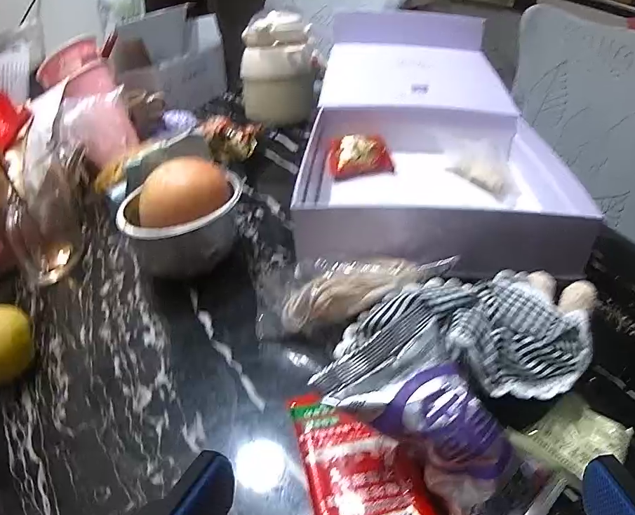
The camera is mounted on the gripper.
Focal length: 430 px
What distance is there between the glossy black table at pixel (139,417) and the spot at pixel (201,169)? 7 inches
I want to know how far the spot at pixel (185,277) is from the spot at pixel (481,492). 10 inches
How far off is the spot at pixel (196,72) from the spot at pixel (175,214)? 19 inches
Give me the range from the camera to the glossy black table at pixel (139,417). 9 inches
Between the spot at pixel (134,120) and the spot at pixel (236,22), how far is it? 127 inches
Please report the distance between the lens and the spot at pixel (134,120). 21 inches
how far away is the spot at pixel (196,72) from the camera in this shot 26 inches
